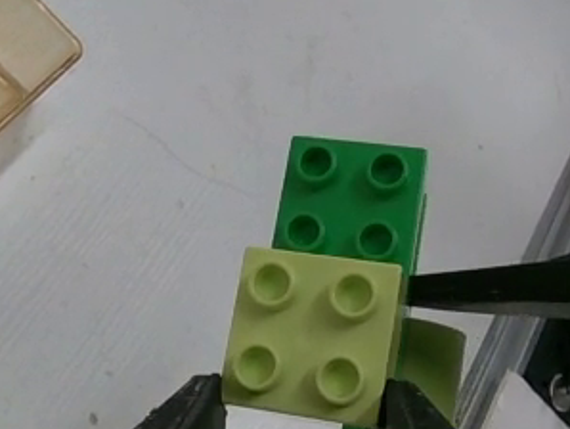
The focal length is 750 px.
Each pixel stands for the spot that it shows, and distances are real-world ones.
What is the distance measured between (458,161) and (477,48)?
104mm

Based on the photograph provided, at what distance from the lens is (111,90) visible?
1.411ft

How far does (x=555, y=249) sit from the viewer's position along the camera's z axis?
0.611m

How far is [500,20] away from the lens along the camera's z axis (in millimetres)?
642

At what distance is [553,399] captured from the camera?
1.887 feet

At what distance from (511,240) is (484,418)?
0.480 ft

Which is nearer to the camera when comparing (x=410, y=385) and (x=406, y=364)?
(x=410, y=385)

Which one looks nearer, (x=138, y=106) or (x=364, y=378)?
(x=364, y=378)

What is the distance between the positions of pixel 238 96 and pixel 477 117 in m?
0.218

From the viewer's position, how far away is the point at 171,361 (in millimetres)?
411

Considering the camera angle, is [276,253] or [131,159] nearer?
[276,253]

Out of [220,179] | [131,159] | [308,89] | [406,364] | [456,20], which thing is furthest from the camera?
[456,20]

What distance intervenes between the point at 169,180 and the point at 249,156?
0.058 metres

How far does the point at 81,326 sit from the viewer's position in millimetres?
389

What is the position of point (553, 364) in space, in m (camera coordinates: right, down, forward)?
(0.218, 0.121, 0.584)

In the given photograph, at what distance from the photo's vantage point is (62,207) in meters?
0.399

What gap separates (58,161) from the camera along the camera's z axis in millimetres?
404

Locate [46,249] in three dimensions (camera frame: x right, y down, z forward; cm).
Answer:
(-12.1, 1.9, 38.9)

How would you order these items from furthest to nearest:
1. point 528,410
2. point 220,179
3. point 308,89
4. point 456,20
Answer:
point 456,20 → point 528,410 → point 308,89 → point 220,179

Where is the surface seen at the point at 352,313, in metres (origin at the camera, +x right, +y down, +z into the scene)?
(0.013, 0.019, 0.139)

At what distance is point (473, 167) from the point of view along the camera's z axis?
0.584 metres

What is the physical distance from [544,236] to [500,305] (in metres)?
0.483

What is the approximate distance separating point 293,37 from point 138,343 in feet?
0.757
